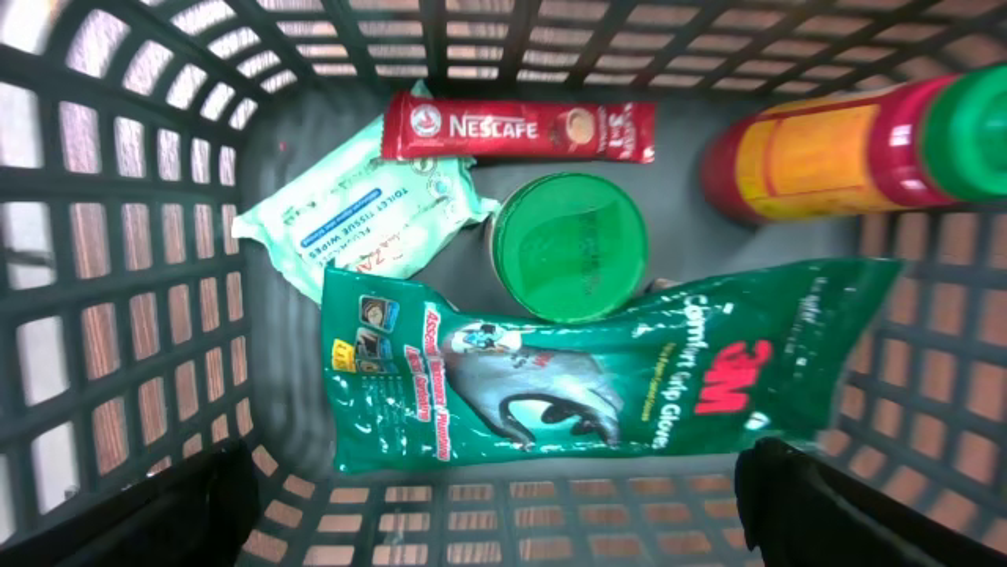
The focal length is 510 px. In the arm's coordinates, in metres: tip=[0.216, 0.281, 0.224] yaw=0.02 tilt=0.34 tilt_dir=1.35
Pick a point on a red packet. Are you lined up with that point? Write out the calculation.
Red packet: at (435, 126)
Where the gripper would land: (476, 322)
Error right in the picture ~ -0.020 m
Error up in the picture ~ 0.090 m
Picture right, in the arm's axes = (cos(yaw), sin(yaw)) = (cos(0.02), sin(0.02)) = (1.000, 0.020)
Picture up, in the arm's axes = (-sin(yaw), cos(yaw)) = (-0.020, 1.000)
Move = error right * picture right + error up * picture up = -0.020 * (1.000, 0.020) + 0.090 * (-0.020, 1.000) = (-0.022, 0.090) m
New position = tip + move = (0.216, 0.281) + (-0.022, 0.090) = (0.194, 0.371) m
Length of the move = sqrt((-0.022)**2 + 0.090**2) = 0.093 m
Lined up (within 0.02 m)? 0.093 >= 0.02, so no
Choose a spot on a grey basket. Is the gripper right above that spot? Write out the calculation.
Grey basket: at (180, 101)
Where the gripper would land: (476, 322)
Error right in the picture ~ -0.123 m
Error up in the picture ~ 0.092 m
Picture right, in the arm's axes = (cos(yaw), sin(yaw)) = (cos(0.02), sin(0.02)) = (1.000, 0.020)
Picture up, in the arm's axes = (-sin(yaw), cos(yaw)) = (-0.020, 1.000)
Move = error right * picture right + error up * picture up = -0.123 * (1.000, 0.020) + 0.092 * (-0.020, 1.000) = (-0.125, 0.090) m
New position = tip + move = (0.216, 0.281) + (-0.125, 0.090) = (0.091, 0.371) m
Length of the move = sqrt((-0.125)**2 + 0.090**2) = 0.154 m
Lined up (within 0.02 m)? 0.154 >= 0.02, so no
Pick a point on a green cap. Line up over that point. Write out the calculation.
Green cap: at (568, 229)
Where the gripper would land: (476, 322)
Error right in the picture ~ 0.038 m
Error up in the picture ~ 0.041 m
Picture right, in the arm's axes = (cos(yaw), sin(yaw)) = (cos(0.02), sin(0.02)) = (1.000, 0.020)
Picture up, in the arm's axes = (-sin(yaw), cos(yaw)) = (-0.020, 1.000)
Move = error right * picture right + error up * picture up = 0.038 * (1.000, 0.020) + 0.041 * (-0.020, 1.000) = (0.037, 0.042) m
New position = tip + move = (0.216, 0.281) + (0.037, 0.042) = (0.253, 0.323) m
Length of the move = sqrt(0.037**2 + 0.042**2) = 0.056 m
Lined up before moving (within 0.02 m)? 0.056 >= 0.02, so no
